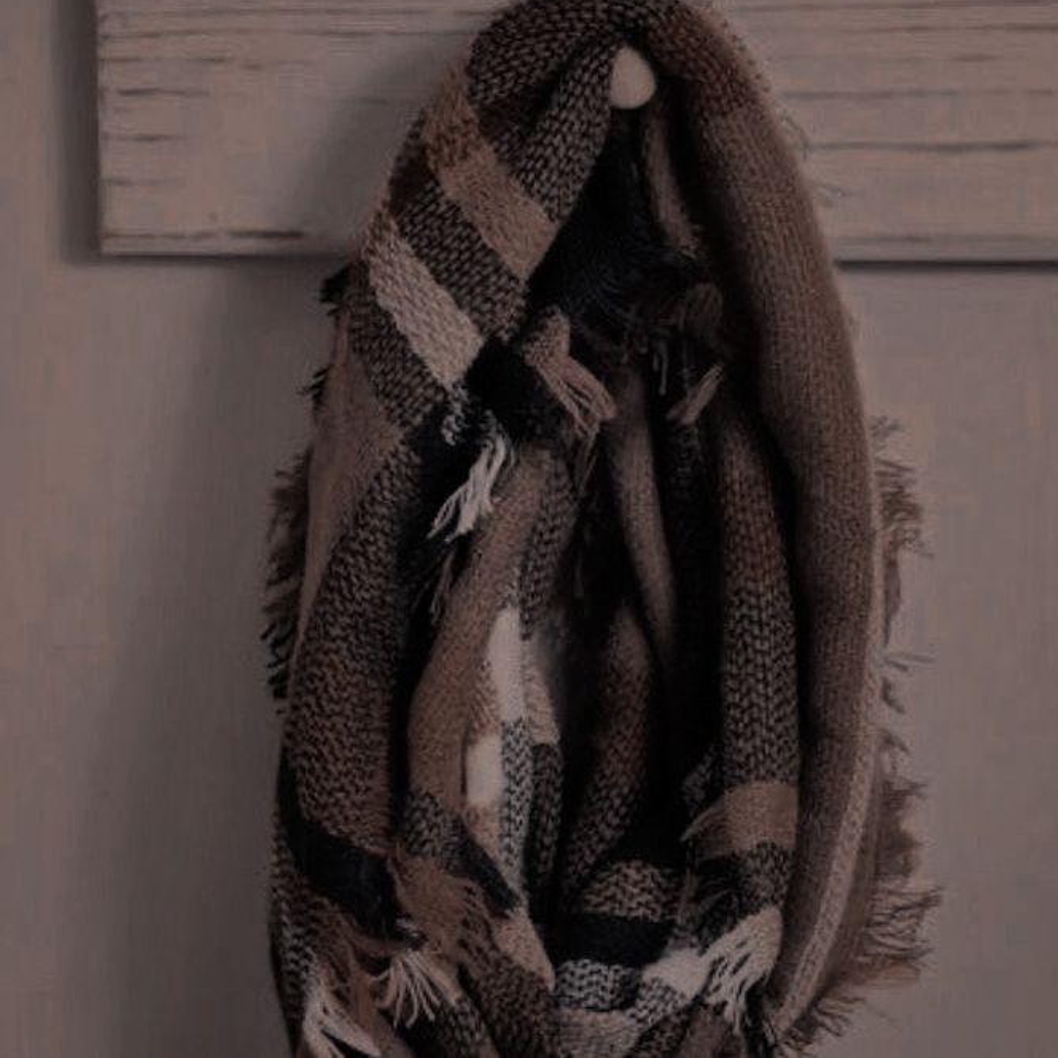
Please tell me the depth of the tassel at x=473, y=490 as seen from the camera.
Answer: 78.9 centimetres
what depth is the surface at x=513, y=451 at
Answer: 80.3 centimetres
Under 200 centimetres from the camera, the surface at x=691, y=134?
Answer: Yes
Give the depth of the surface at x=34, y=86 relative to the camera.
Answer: 87.5 centimetres
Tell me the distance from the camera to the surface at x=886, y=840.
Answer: 84.6 centimetres
